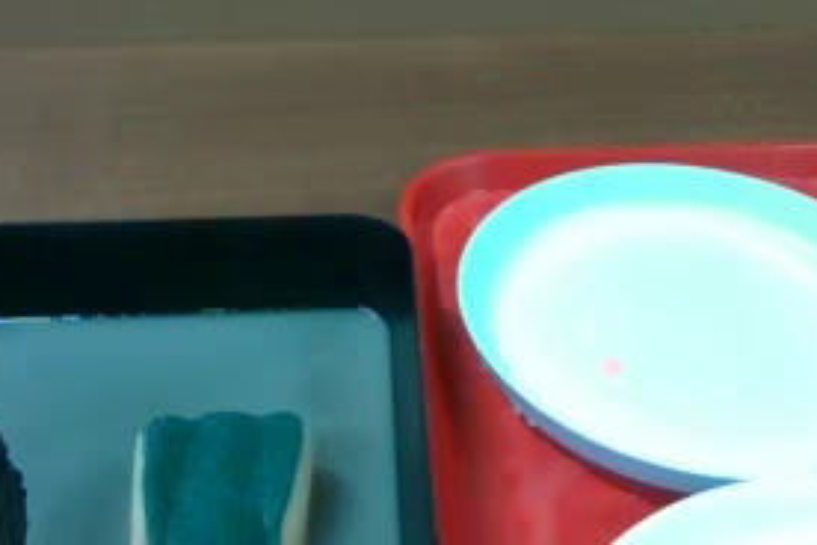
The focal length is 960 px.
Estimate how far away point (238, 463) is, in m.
0.28
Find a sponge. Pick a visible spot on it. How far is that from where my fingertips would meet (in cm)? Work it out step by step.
Where the fingertips would meet: at (491, 472), depth ≈ 9.5 cm
Sponge: at (220, 466), depth ≈ 27.4 cm
Forward = object depth - fingertip depth = 27.4 - 9.5 = 17.9 cm
Right of the fingertips ≈ -7.9 cm
Down from the fingertips ≈ 6.2 cm
Distance = sqrt(forward^2 + right^2 + down^2) = sqrt(17.9^2 + (-7.9)^2 + 6.2^2) = 20.5 cm
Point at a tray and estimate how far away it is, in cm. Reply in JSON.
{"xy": [537, 510], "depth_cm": 30.2}
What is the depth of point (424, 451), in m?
0.29
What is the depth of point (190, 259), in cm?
36.6
